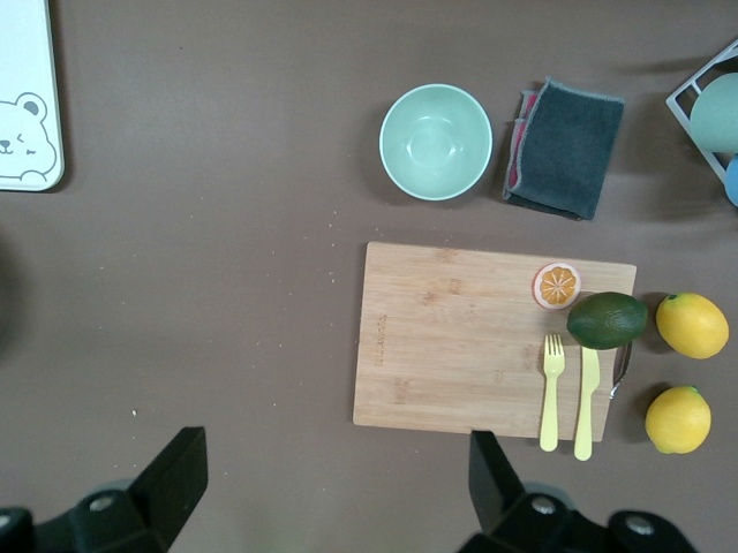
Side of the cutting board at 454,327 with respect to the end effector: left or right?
Right
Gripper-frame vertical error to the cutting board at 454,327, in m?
Down by 0.046 meters
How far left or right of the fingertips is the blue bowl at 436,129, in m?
Right by 0.088 meters
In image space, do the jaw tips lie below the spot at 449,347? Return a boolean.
True
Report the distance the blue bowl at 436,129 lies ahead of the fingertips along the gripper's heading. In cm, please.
36.7 centimeters
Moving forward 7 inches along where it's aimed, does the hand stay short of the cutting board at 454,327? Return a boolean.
True
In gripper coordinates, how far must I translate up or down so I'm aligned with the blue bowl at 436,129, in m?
Up by 0.188 meters
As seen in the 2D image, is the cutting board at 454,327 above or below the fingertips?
Above
